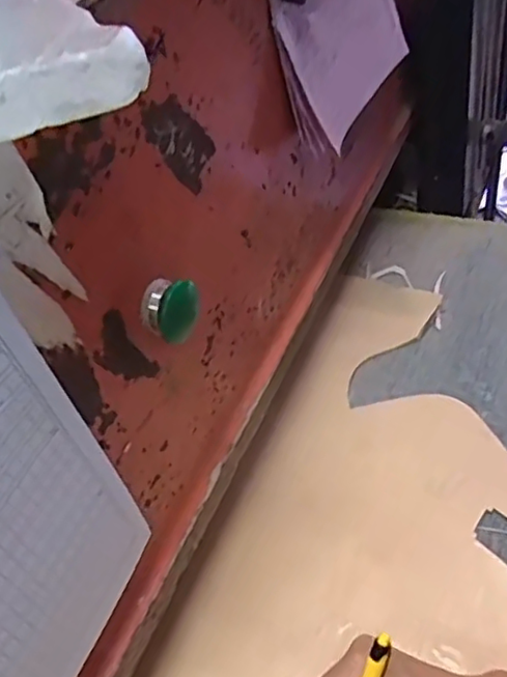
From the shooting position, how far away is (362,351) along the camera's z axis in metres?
0.689

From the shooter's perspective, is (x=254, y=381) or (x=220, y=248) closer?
(x=220, y=248)

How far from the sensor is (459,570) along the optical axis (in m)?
0.507

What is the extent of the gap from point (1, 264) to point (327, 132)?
0.312m

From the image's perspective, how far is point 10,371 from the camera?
0.952 ft

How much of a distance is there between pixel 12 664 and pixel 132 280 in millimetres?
203

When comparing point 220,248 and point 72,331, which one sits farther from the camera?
point 220,248

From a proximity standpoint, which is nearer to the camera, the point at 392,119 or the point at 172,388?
the point at 172,388

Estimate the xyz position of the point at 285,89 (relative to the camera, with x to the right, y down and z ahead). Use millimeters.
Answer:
(25, -190, 494)

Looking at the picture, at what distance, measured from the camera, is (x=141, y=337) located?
391 mm

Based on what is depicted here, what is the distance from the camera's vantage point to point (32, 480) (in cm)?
31.3

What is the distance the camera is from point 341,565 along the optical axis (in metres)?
0.534

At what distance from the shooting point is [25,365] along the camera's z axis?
297mm

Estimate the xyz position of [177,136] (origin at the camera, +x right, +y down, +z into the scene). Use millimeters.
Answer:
(-45, -120, 386)

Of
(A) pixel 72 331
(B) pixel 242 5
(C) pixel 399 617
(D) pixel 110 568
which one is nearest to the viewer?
(A) pixel 72 331

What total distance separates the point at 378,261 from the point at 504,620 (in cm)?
43.3

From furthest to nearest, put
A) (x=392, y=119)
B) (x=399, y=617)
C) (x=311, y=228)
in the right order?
(x=392, y=119)
(x=311, y=228)
(x=399, y=617)

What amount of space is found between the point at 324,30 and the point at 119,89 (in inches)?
14.55

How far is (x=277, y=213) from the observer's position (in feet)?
1.730

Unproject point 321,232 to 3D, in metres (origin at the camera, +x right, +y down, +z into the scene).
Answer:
(0.067, -0.103, 0.629)

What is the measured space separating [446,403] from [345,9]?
371mm

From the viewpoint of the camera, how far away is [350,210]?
2.267ft

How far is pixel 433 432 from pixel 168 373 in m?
0.286
